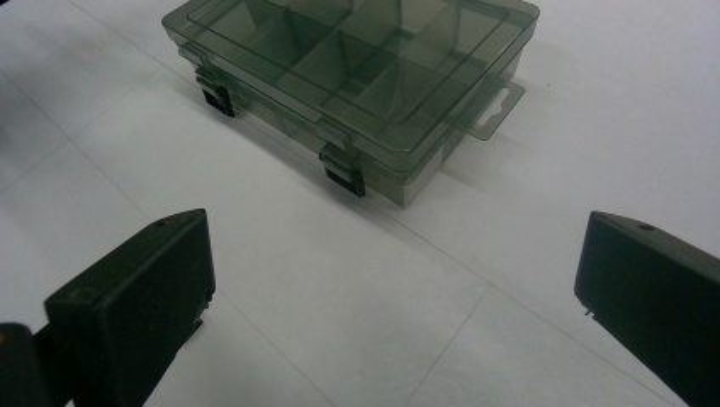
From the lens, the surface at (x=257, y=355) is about 18.8 cm away.
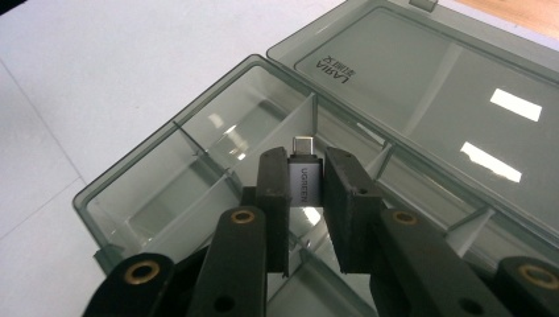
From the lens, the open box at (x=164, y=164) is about 17.2 cm away.
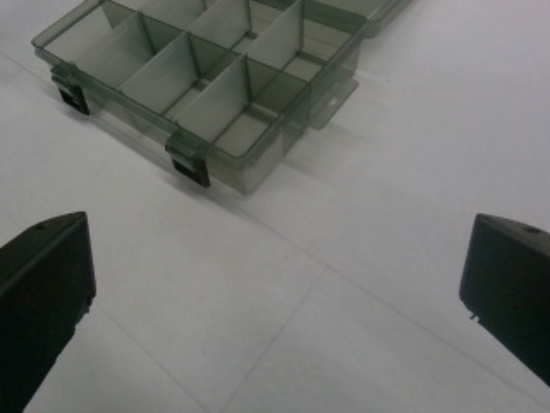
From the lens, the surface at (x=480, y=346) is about 18.2 cm away.
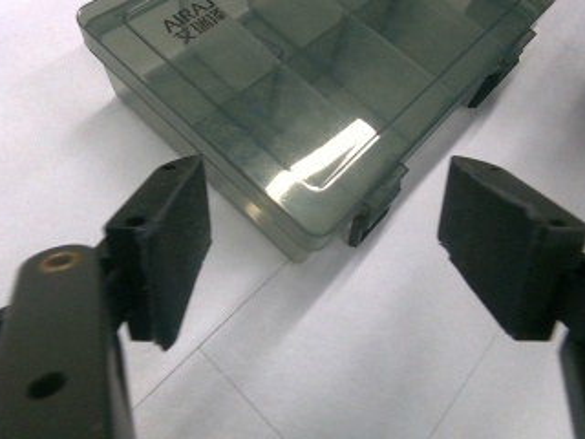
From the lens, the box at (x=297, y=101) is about 16.5 cm away.
